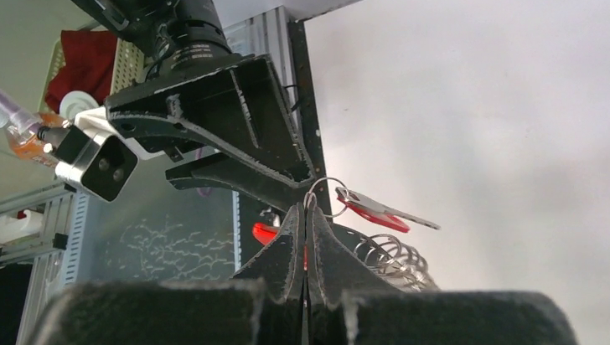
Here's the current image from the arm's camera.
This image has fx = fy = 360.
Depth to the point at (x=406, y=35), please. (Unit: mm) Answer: approximately 617 millimetres
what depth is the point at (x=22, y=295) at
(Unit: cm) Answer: approximately 73.0 centimetres
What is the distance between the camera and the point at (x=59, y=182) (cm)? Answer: approximately 75.5 centimetres
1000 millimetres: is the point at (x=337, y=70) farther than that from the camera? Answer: no
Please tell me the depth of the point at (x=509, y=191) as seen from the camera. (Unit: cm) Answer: approximately 46.7 centimetres
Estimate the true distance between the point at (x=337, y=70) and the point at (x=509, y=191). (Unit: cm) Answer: approximately 34.2 centimetres
